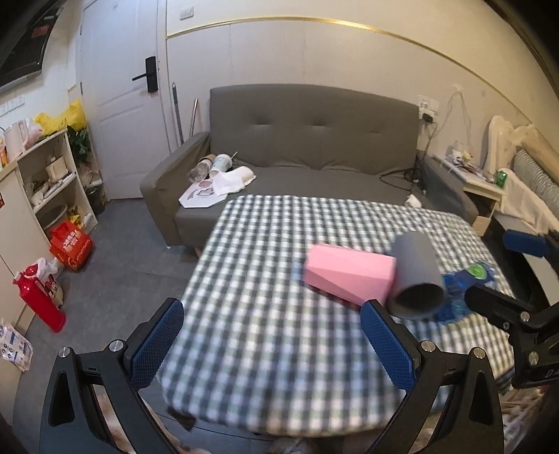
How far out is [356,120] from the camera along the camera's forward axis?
3.039ft

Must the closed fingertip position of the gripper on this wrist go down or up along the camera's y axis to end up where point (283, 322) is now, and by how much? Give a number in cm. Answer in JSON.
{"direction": "down", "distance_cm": 5.8}

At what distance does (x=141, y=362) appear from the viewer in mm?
61

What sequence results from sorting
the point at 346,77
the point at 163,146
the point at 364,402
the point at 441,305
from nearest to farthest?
the point at 364,402 → the point at 441,305 → the point at 346,77 → the point at 163,146

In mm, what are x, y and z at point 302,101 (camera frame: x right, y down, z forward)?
(153, -695, 917)

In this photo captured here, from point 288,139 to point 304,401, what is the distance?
43.06 inches

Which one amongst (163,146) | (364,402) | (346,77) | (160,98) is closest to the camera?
(364,402)

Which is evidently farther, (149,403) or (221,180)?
(221,180)

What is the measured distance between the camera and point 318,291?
0.26 meters

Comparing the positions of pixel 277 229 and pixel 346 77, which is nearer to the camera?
pixel 277 229

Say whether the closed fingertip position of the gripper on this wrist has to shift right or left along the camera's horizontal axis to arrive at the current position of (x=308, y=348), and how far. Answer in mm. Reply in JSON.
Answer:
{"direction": "right", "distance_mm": 38}

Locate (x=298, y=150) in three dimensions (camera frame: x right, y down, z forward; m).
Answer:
(0.140, -0.460, 1.045)

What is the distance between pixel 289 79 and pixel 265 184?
63.0cm

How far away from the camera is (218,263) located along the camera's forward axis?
29.5 centimetres

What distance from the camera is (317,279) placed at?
24.1 centimetres

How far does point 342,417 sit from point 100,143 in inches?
79.84

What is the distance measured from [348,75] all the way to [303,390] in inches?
51.04

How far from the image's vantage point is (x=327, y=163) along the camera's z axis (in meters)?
1.06

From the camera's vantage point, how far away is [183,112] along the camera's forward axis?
3.513 feet

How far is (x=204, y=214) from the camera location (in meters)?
0.80

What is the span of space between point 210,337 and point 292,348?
0.09 m

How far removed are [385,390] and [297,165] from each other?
107.8cm

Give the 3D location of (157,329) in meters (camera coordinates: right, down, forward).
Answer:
(-0.049, 0.039, 0.077)

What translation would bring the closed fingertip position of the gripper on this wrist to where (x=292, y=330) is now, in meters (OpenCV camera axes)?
(0.023, 0.064, 0.088)

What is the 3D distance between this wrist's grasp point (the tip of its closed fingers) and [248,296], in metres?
0.13

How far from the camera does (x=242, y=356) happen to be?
7.70 inches
